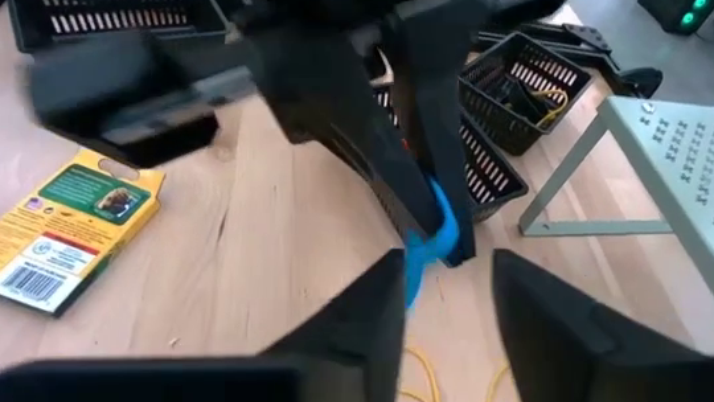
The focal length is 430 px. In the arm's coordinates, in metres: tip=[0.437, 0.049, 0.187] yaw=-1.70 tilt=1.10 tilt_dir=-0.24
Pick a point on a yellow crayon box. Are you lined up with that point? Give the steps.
Yellow crayon box: at (61, 236)
Going straight down, the gripper lands: below the picture
Error right in the picture ≈ -0.208 m
Error up in the picture ≈ 0.105 m
Picture right, in the arm's axes = (cos(yaw), sin(yaw)) = (cos(-1.70), sin(-1.70)) = (-0.129, -0.992)
Picture up, in the arm's axes = (-sin(yaw), cos(yaw)) = (0.992, -0.129)
Move = error right · picture right + error up · picture up = -0.208 · (-0.129, -0.992) + 0.105 · (0.992, -0.129) = (0.131, 0.193) m
Target = tip + move = (0.437, 0.049) + (0.131, 0.193) = (0.568, 0.242) m
Distance to move = √(0.131² + 0.193²) = 0.233 m
Lined up (within 0.02 m)? 0.233 ≥ 0.02, so no
